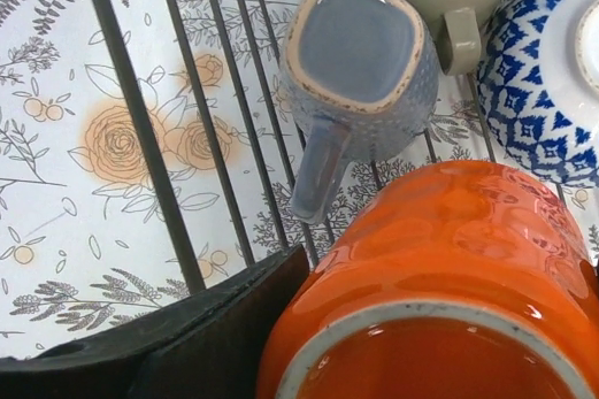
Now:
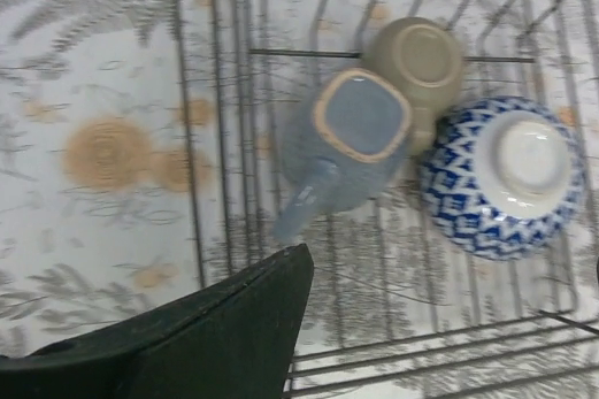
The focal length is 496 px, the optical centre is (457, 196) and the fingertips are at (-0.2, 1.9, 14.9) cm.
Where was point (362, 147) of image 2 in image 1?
[363, 93]
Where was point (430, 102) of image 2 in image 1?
out of view
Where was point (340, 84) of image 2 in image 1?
[313, 9]
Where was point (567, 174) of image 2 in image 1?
out of view
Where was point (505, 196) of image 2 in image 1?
[593, 110]
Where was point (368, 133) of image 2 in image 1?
[368, 71]
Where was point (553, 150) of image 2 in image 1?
out of view
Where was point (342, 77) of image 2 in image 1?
out of view
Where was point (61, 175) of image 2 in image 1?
[86, 175]
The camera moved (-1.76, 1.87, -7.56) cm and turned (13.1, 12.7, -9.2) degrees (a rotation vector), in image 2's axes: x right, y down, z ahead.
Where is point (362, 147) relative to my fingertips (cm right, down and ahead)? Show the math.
Match in image 1: (363, 93)
Lens distortion: small
Without the rotation = (363, 93) rotated by (-13.1, -12.7, 9.2) degrees = (256, 182)
Shift in x = 256 - 362 = -106 px
Pixels from centre = 256 - 457 = -201 px
Depth = (focal length · move right - pixels from centre · move ahead) / shift = (496 · (-1.76) - (-201) · (-7.56)) / (-106) = (-872.96 - 1519.56) / (-106) = -2392.52 / (-106) = 22.6 cm
Right of the camera = (x - centre x) · depth / focal length = (362 - 457) · 22.6 / 496 = -4.3 cm
Down from the camera = (y - centre y) · depth / focal length = (147 - 196) · 22.6 / 496 = -2.2 cm
From the fingertips = (right, down, depth) - fingertips = (-4.3, -2.2, 22.6) - (-0.2, 1.9, 14.9) = (-4.1, -4.1, 7.7) cm
Between the fingers? no
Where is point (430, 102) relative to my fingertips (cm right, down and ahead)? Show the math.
Match in image 1: out of view, so can't triangulate
Estimated depth ≈ 29.4 cm
Right of the camera = (x - centre x) · depth / focal length = (430 - 457) · 29.4 / 496 = -1.6 cm
Down from the camera = (y - centre y) · depth / focal length = (102 - 196) · 29.4 / 496 = -5.6 cm
From the fingertips = (right, down, depth) - fingertips = (-1.6, -5.6, 29.4) - (-0.2, 1.9, 14.9) = (-1.4, -7.5, 14.5) cm
Between the fingers? no
